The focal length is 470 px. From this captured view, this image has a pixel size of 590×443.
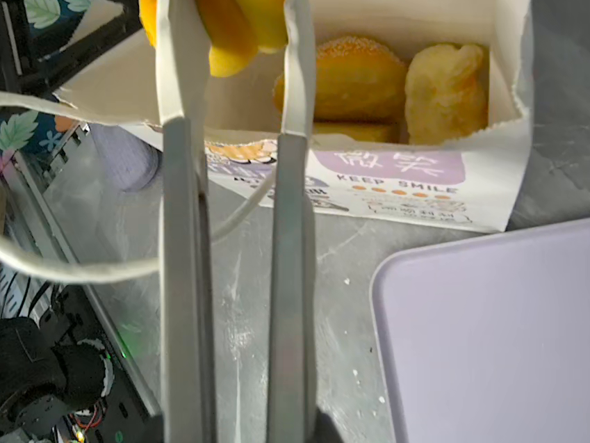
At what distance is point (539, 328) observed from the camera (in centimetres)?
37.1

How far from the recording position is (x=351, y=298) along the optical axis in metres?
0.424

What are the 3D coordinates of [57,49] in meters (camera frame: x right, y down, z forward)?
(-0.120, -0.082, 0.217)

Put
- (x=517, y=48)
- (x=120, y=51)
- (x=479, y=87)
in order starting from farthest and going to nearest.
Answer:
(x=479, y=87)
(x=120, y=51)
(x=517, y=48)

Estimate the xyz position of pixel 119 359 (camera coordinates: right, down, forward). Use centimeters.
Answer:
(-19.0, 13.8, 50.3)

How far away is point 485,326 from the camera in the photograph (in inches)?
15.08

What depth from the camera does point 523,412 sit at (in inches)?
14.49

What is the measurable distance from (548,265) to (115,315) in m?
0.415

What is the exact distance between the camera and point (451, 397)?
386 millimetres

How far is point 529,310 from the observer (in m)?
0.374

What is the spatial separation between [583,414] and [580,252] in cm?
10.2

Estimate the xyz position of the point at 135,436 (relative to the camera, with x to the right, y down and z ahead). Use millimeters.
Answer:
(-160, 197, 470)

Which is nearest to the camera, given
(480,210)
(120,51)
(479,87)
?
(120,51)

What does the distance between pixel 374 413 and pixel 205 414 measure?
35.3 centimetres

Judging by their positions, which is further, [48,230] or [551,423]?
[48,230]

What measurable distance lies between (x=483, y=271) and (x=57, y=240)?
476mm

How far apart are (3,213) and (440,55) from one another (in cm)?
56.5

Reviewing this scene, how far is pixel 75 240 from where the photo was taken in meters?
0.553

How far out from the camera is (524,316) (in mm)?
375

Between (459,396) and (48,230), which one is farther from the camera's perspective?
(48,230)

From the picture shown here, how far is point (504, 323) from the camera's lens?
14.90 inches

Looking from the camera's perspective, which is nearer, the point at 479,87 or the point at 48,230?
the point at 479,87

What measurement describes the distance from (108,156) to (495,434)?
1.414ft
